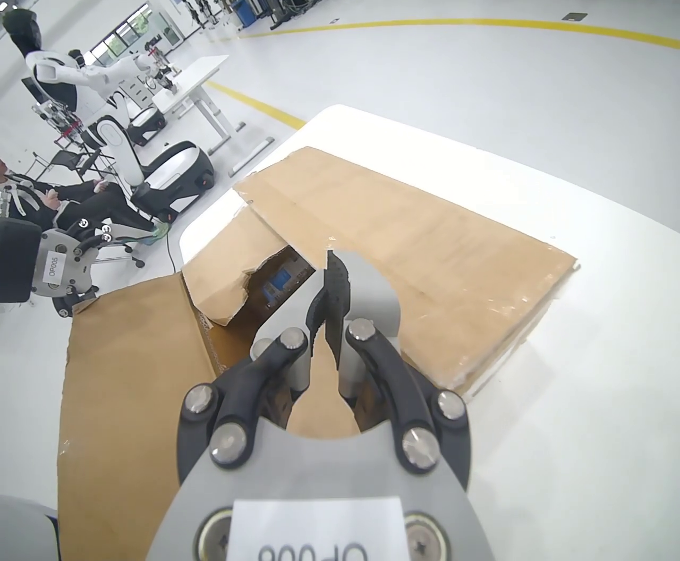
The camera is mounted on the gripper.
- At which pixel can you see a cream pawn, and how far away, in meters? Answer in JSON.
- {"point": null, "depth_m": null}
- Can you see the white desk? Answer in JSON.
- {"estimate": true}
